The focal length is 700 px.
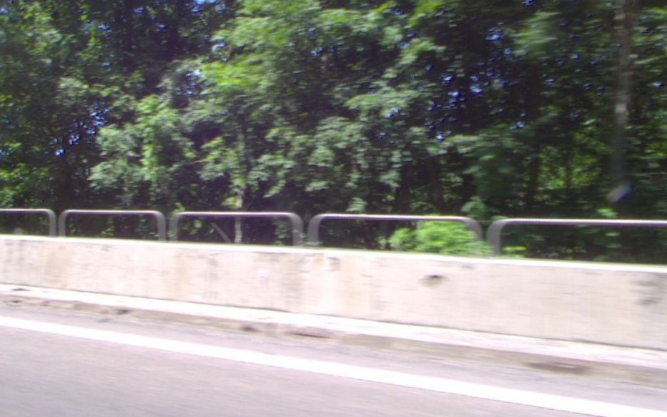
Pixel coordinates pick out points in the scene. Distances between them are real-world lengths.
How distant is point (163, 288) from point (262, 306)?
1.47 metres

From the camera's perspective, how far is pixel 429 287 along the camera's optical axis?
7.48m

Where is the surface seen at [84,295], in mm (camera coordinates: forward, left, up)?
(9122, 3355, -1128)

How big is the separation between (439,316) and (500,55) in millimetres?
8762

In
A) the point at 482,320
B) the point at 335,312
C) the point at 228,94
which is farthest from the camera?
the point at 228,94

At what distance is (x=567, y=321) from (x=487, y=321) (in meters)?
0.72

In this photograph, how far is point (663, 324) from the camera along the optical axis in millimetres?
6633

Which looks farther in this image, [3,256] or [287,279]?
[3,256]

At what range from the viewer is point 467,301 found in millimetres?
7346

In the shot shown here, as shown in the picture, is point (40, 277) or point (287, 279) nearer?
point (287, 279)

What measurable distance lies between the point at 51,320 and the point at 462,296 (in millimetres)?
4730

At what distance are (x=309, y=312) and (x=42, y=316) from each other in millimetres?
3297

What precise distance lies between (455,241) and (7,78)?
1064 centimetres

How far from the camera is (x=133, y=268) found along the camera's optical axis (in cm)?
909

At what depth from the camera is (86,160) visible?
1946 cm

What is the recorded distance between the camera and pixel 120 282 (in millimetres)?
9191

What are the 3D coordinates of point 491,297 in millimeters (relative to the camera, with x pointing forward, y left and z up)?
(7242, -1523, -840)

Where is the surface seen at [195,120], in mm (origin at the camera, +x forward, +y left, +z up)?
(16155, 3258, 1983)

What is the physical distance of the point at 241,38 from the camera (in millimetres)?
14590

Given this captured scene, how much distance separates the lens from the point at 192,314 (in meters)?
7.90

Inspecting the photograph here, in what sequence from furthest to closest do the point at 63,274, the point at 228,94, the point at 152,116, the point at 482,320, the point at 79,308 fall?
the point at 152,116, the point at 228,94, the point at 63,274, the point at 79,308, the point at 482,320

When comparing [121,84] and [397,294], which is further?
[121,84]

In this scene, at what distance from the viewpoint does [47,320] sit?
26.4ft
